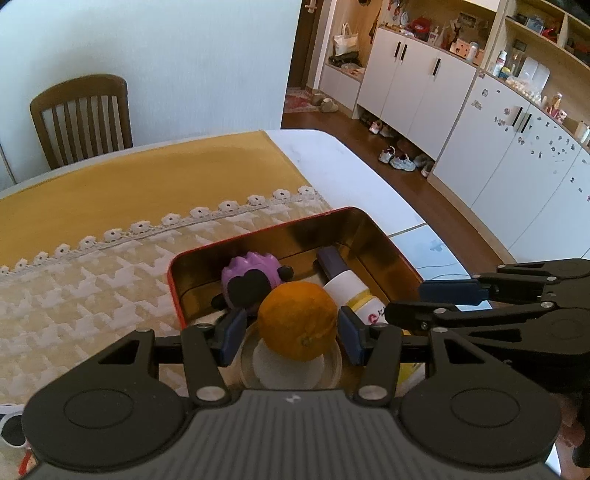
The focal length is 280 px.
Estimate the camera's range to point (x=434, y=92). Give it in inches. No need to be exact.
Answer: 61 inches
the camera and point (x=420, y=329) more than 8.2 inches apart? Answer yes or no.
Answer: no
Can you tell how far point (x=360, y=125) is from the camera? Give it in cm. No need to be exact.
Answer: 236 centimetres
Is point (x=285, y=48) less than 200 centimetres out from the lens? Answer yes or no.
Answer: yes
